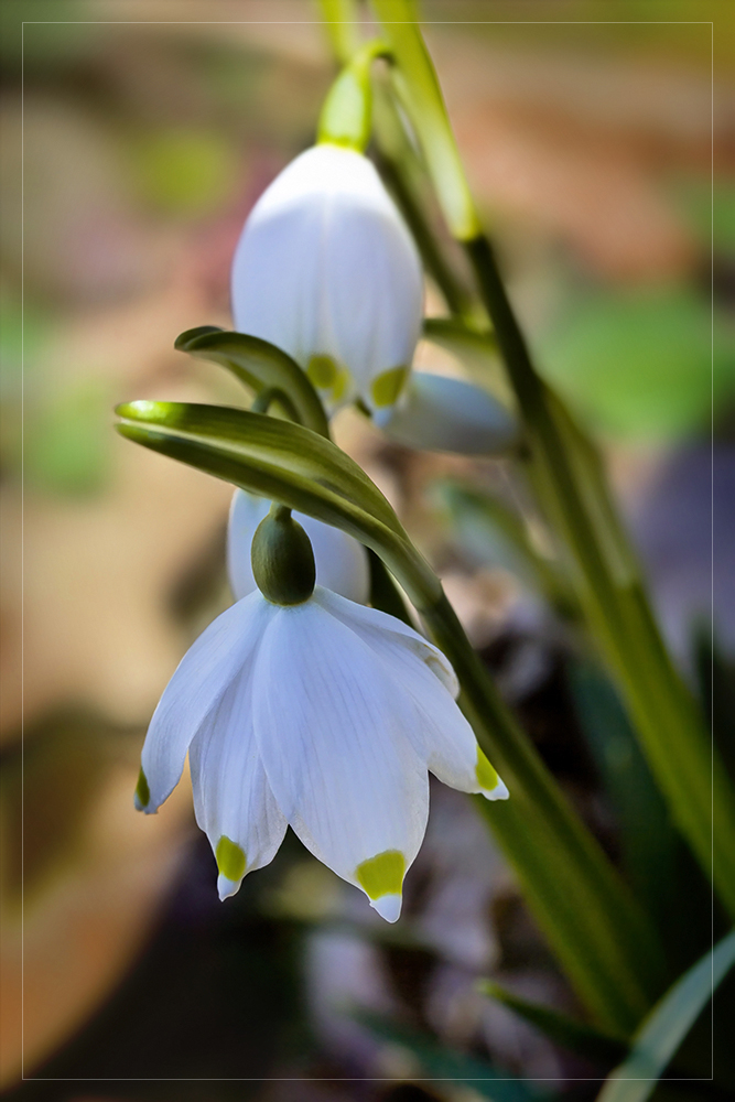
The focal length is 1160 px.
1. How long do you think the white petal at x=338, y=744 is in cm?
Approximately 1.9 cm
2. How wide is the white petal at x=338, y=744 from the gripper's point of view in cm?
Approximately 1.0 cm
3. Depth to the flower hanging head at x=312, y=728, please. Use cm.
Approximately 7.4 cm
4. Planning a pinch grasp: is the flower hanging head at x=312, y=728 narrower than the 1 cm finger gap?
No
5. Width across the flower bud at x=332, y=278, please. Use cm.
Approximately 1.5 cm
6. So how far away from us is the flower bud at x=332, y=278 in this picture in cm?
Approximately 9.1 cm
